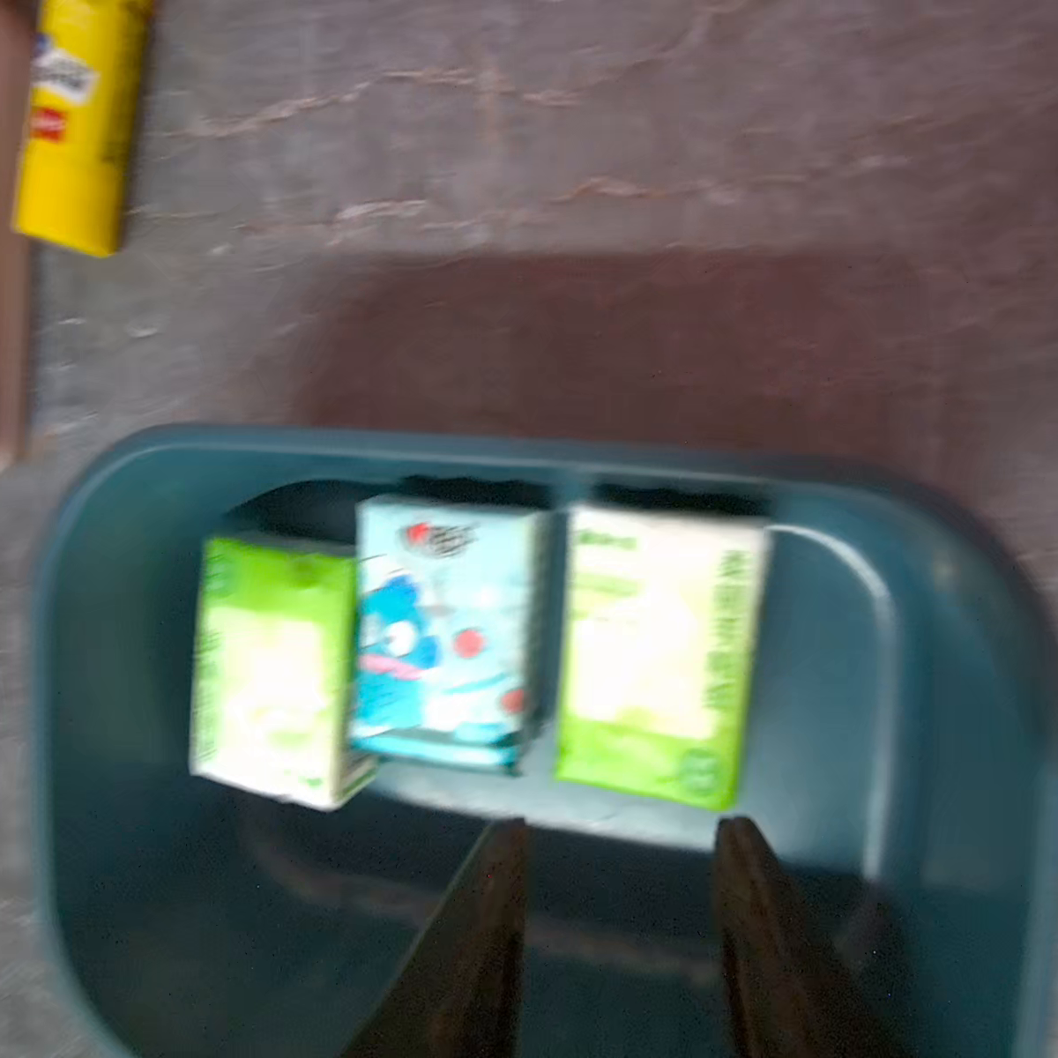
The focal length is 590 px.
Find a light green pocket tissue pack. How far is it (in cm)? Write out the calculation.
Pixel: (666, 575)
Edges: (648, 794), (671, 513)
Span in the image = sqrt((671 - 648)^2 + (794 - 513)^2) = 282 px
Actual span ≈ 7.1 cm
Distance from the camera = focal length * actual span / span in the image = 590 * 7.1 / 282 = 14.9 cm
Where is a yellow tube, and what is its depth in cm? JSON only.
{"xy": [90, 46], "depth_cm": 19.6}
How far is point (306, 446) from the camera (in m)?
0.137
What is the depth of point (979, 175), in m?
0.168
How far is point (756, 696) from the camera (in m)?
0.183
